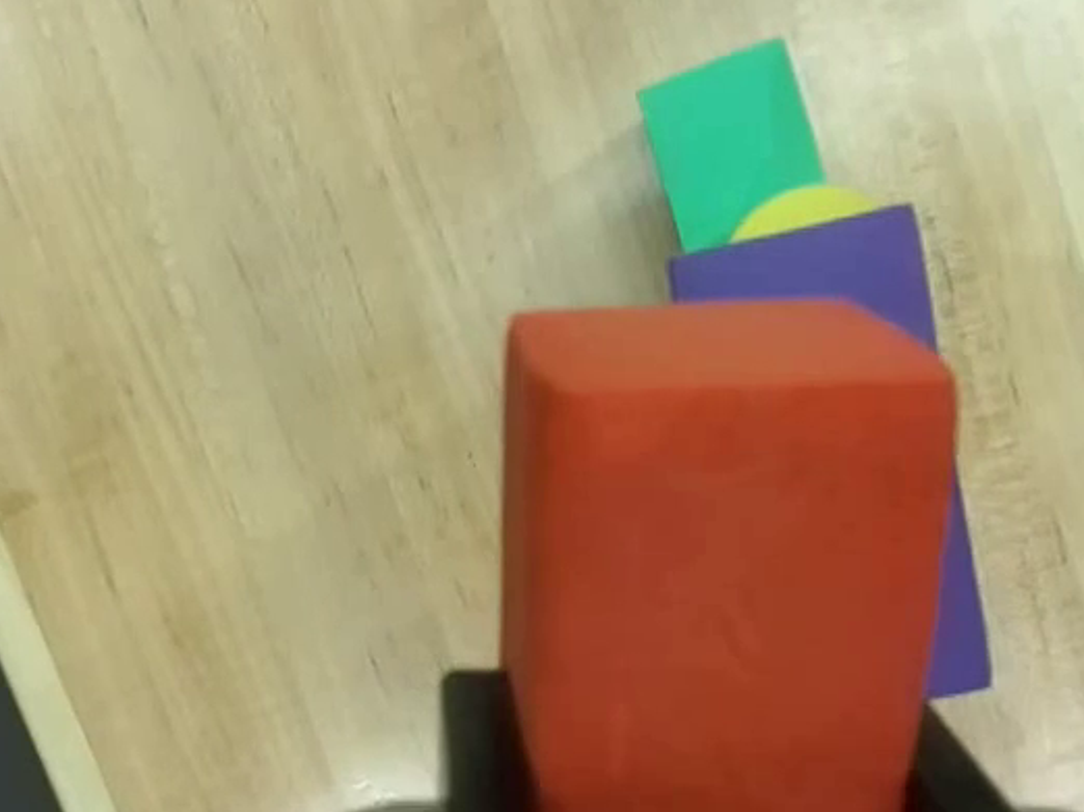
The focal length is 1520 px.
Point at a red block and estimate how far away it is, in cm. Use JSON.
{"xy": [727, 624], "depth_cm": 13.4}
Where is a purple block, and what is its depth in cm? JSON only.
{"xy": [813, 264], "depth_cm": 23.0}
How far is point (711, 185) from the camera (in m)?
0.372
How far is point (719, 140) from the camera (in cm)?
37.0
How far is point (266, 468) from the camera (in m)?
0.493
